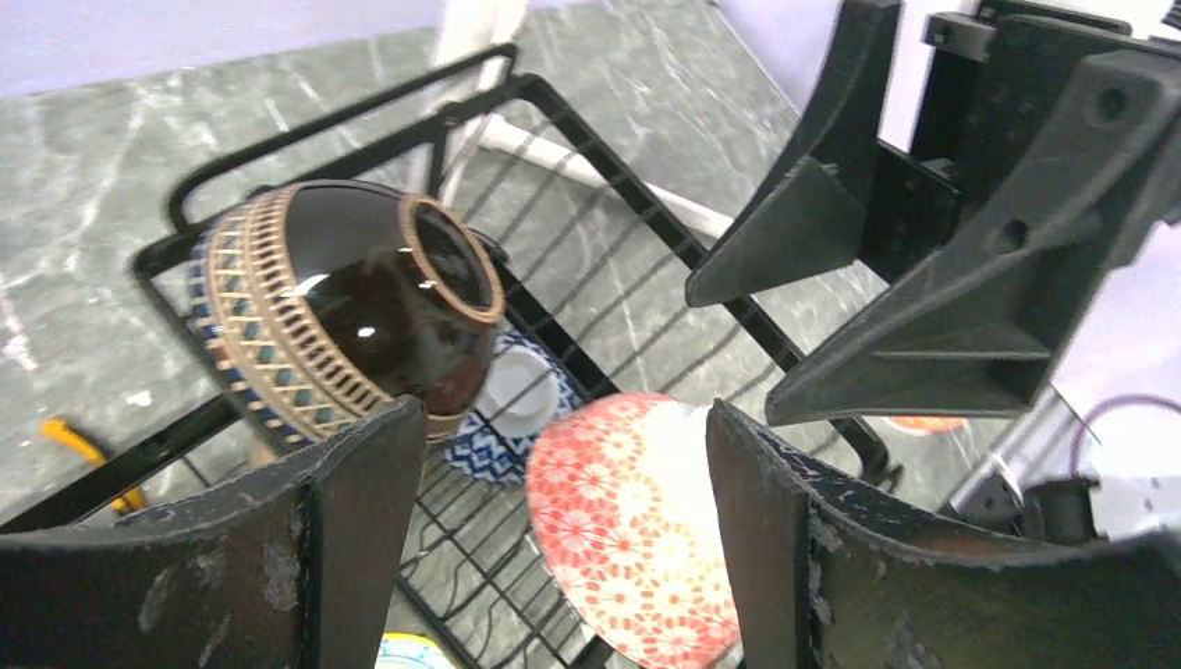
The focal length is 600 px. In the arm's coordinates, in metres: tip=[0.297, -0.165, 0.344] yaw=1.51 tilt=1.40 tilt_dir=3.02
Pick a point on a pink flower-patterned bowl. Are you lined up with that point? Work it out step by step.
Pink flower-patterned bowl: at (617, 477)
Where the gripper would land if it went straight down: (424, 572)
Error right in the picture: about 0.038 m
Error up in the picture: about 0.002 m
Picture right, in the arm's axes = (cos(yaw), sin(yaw)) = (cos(1.51), sin(1.51)) = (0.061, 0.998)
Picture up, in the arm's axes = (-sin(yaw), cos(yaw)) = (-0.998, 0.061)
Move = error right * picture right + error up * picture up = 0.038 * (0.061, 0.998) + 0.002 * (-0.998, 0.061) = (0.000, 0.038) m
Target = tip + move = (0.297, -0.165) + (0.000, 0.038) = (0.297, -0.127) m
Length of the move = sqrt(0.000^2 + 0.038^2) = 0.038 m
Lined up (within 0.02 m)? 0.038 >= 0.02, so no
